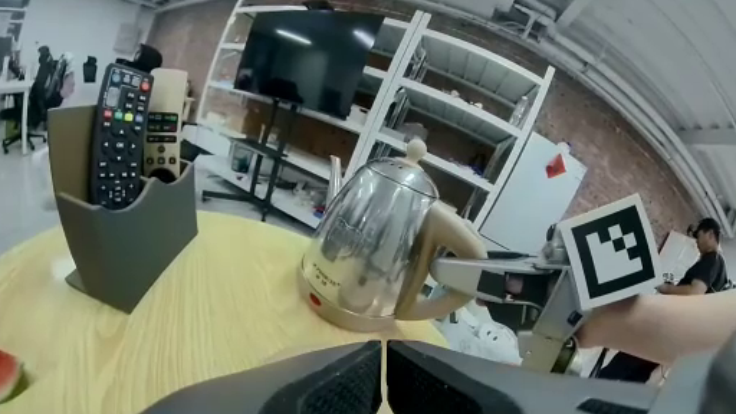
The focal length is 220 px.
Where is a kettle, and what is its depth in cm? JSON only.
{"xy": [383, 229], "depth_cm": 21.8}
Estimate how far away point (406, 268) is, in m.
0.24
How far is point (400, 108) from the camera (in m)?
1.88
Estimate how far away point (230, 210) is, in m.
1.65
